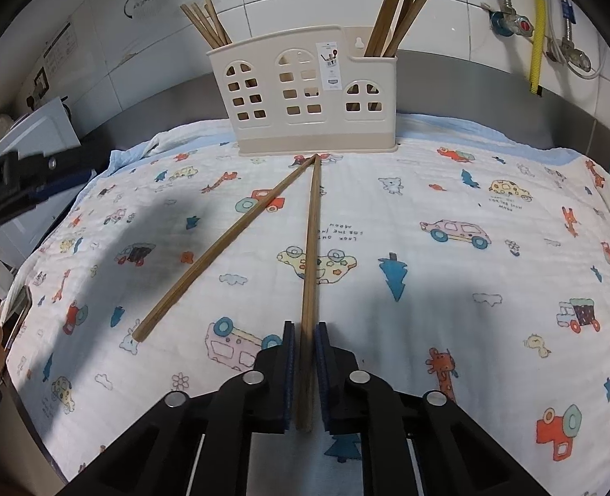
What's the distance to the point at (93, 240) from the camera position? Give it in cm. 23.5 cm.
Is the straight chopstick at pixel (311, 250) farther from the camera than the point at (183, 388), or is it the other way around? The straight chopstick at pixel (311, 250).
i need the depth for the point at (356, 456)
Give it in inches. 3.2 in.
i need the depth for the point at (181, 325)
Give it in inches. 5.5 in.
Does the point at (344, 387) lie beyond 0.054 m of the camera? Yep.
